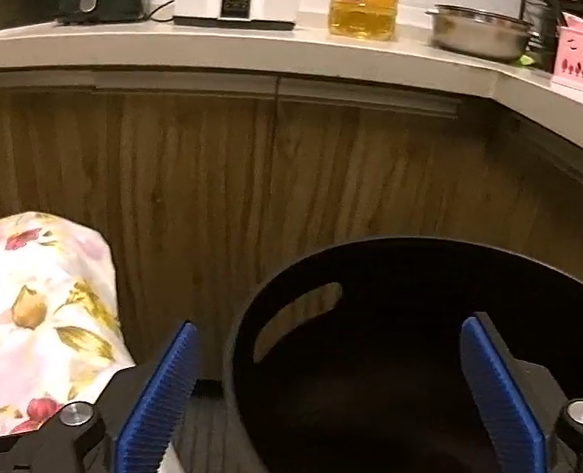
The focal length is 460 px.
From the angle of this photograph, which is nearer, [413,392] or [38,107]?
[413,392]

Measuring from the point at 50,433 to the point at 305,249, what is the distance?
28.43 inches

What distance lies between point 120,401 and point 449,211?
2.466 feet

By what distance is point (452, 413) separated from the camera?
0.317 m

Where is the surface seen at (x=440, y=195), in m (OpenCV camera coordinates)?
(0.255, -0.070, 0.750)

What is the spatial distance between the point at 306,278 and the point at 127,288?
2.149 feet

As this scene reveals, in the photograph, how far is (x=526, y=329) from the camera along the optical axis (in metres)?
0.269

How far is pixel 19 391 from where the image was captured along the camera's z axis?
0.226 m

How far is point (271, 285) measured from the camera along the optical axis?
22.4 cm

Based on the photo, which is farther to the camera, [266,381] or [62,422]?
[266,381]

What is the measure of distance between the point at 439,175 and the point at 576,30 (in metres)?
0.385

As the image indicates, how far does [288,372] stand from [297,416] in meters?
0.046

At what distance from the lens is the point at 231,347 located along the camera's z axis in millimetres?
179

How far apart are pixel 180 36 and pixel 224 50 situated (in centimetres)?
7.1

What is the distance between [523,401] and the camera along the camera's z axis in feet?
0.260

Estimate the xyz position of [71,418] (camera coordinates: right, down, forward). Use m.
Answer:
(-0.043, 0.035, 0.076)

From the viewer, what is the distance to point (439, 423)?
0.325 metres

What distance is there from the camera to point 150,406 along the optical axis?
0.086 metres

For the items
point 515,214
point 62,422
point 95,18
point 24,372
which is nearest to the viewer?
point 62,422

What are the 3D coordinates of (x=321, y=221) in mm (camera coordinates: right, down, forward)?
(51, -25, 765)

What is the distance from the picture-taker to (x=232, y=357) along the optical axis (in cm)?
17.4

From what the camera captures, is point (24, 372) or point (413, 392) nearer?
point (24, 372)

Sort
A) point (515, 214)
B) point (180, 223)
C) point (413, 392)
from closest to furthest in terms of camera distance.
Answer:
1. point (413, 392)
2. point (515, 214)
3. point (180, 223)
